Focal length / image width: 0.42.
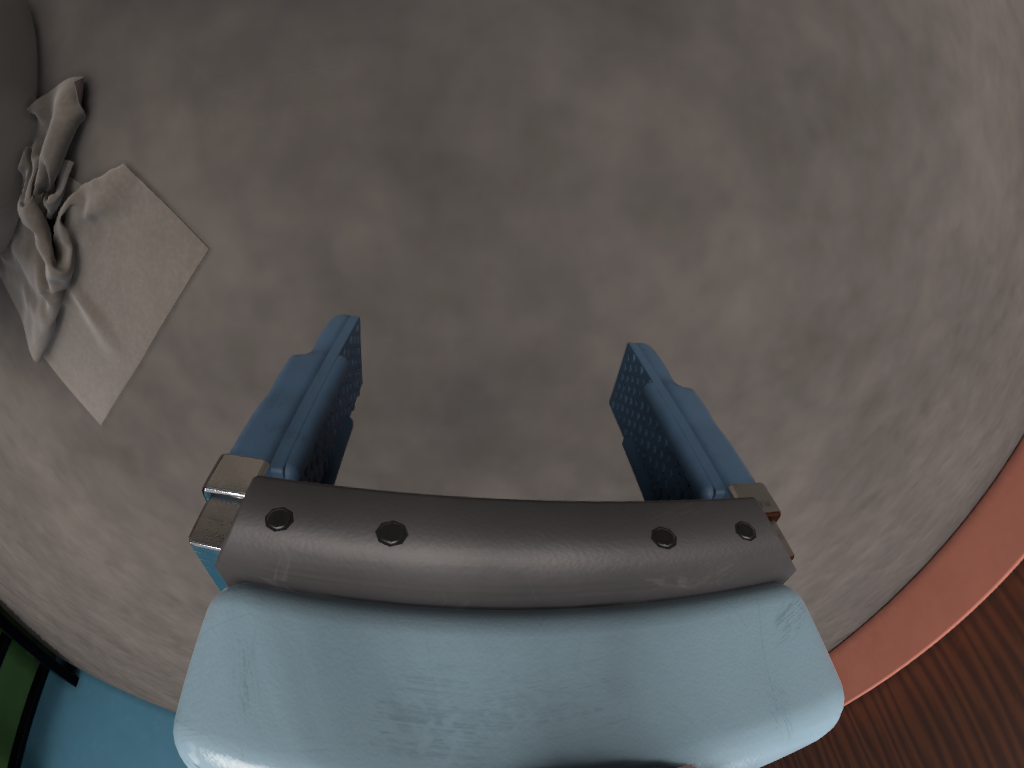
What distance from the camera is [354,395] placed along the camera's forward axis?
0.458 ft

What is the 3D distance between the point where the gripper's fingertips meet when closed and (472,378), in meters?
0.129

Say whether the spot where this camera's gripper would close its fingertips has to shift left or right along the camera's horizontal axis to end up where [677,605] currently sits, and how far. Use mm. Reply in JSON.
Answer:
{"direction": "right", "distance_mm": 31}

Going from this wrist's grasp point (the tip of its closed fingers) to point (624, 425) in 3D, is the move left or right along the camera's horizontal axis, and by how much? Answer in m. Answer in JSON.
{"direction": "right", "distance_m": 0.047}

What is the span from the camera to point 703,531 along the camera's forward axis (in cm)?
6.6

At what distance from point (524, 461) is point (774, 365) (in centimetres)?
21.4

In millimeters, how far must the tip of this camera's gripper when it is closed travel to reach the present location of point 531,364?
127

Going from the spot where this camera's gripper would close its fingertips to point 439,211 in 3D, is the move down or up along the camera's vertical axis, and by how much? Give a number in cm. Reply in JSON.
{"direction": "up", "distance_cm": 8.7}

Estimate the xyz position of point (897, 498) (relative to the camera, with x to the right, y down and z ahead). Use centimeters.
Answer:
(60.6, 18.0, 46.3)

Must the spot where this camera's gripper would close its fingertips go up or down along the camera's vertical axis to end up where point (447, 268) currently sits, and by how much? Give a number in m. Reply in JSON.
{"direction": "up", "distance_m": 0.059}

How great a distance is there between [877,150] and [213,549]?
40.7cm

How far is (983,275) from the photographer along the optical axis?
26.1 cm

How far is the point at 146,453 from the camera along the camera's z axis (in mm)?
292

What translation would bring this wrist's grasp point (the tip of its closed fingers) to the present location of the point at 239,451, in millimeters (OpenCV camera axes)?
(-51, 22, -76)

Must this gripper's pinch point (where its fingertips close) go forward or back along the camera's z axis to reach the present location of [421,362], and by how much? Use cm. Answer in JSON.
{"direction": "forward", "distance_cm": 11.7}

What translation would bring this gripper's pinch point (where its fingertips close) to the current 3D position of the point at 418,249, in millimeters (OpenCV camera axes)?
(-46, -68, 78)

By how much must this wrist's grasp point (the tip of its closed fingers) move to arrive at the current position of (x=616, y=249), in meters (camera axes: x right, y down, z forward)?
(0.069, -0.072, 0.087)

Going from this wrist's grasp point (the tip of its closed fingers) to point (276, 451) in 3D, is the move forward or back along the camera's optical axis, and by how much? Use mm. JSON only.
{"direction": "back", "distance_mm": 73}

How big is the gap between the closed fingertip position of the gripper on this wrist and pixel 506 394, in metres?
0.137

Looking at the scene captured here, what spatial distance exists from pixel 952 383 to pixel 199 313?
0.788 metres
